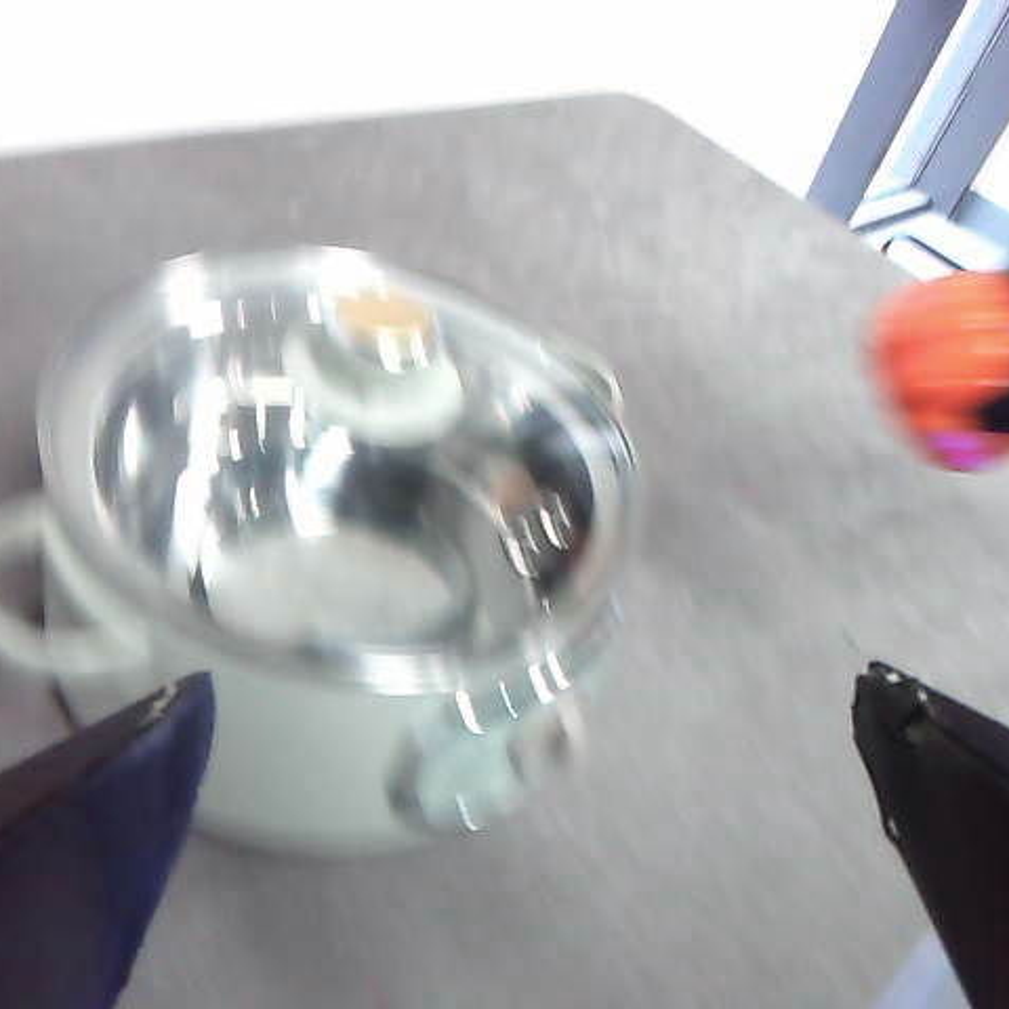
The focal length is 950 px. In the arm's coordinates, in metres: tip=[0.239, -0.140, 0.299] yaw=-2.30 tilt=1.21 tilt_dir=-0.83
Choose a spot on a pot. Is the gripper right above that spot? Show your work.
Pot: at (314, 612)
Going straight down, the gripper lands: below the picture
Gap right in the picture ≈ -0.049 m
Gap up in the picture ≈ 0.245 m
Picture right, in the arm's axes = (cos(yaw), sin(yaw)) = (cos(-2.30), sin(-2.30)) = (-0.666, -0.746)
Picture up, in the arm's axes = (-sin(yaw), cos(yaw)) = (0.746, -0.666)
Move = gap right × picture right + gap up × picture up = -0.049 × (-0.666, -0.746) + 0.245 × (0.746, -0.666) = (0.215, -0.127) m
Goal = tip + move = (0.239, -0.140) + (0.215, -0.127) = (0.454, -0.267) m
Distance to move = √(0.215² + (-0.127)²) = 0.250 m
Lined up (within 0.02 m)? 0.250 ≥ 0.02, so no
